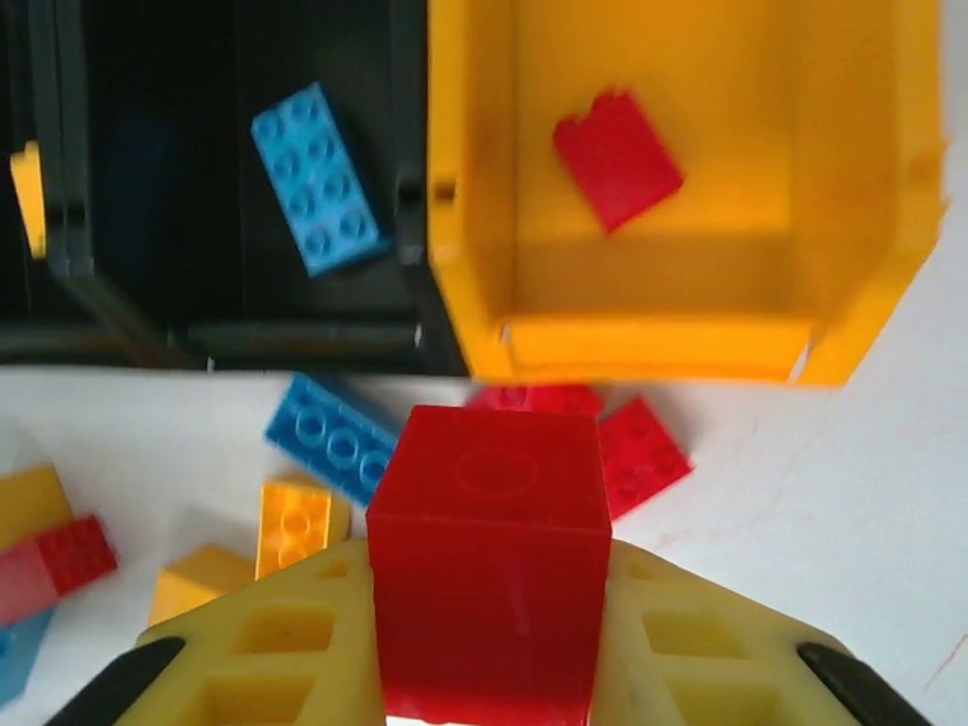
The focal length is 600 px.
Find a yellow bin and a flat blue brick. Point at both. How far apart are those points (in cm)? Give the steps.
Yellow bin: pixel (847, 227), depth ≈ 16.5 cm
Flat blue brick: pixel (321, 180), depth ≈ 22.7 cm
Offset across the image ≈ 16.7 cm
Depth offset = 22.7 − 16.5 = 6.2 cm
Distance = √(offset across the image² + depth offset²) = √(16.7² + 6.2²) = 17.8 cm
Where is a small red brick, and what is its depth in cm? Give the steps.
Pixel: (616, 159)
Opposite edges: (587, 113), (649, 209)
Apparent span = √((649 − 587)² + (209 − 113)²) = 114 px
Physical span ≈ 4.0 cm
Depth = focal length × physical span ÷ apparent span = 600 × 4.0 ÷ 114 = 21.1 cm
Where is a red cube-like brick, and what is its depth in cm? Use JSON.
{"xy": [487, 516], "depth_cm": 7.4}
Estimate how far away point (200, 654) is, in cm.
6.1
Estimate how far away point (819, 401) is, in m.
0.214
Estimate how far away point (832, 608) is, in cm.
21.9
